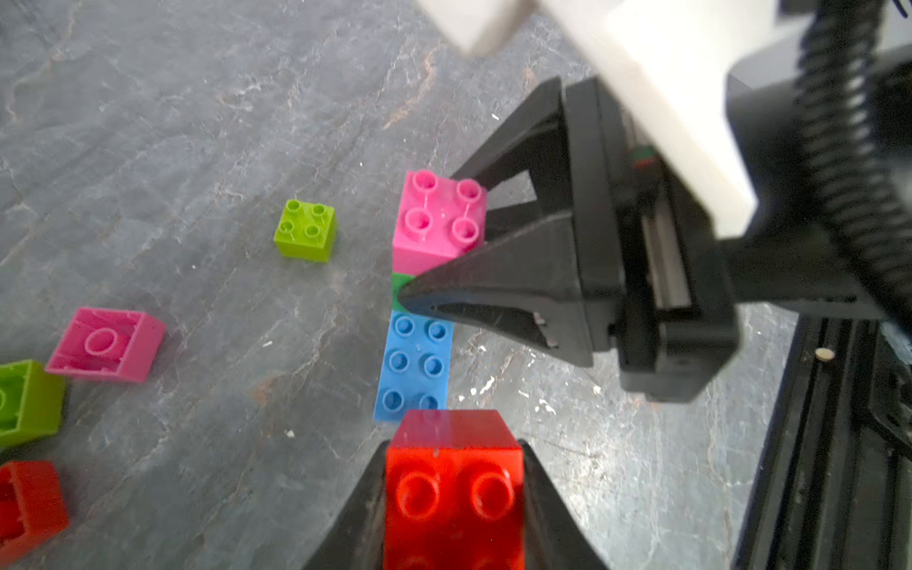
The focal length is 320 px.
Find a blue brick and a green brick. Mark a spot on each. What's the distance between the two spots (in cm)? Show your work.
Blue brick: pixel (419, 339), depth ≈ 15.2 cm
Green brick: pixel (305, 232), depth ≈ 20.7 cm
Offset in the image plane ≈ 9.7 cm
Depth offset = 20.7 - 15.2 = 5.5 cm
Distance = √(offset in the image plane² + depth offset²) = √(9.7² + 5.5²) = 11.2 cm
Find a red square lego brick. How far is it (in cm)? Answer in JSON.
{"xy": [454, 454], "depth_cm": 7.4}
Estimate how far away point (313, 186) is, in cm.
25.0
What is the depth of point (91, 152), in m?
0.229
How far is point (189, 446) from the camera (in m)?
0.171
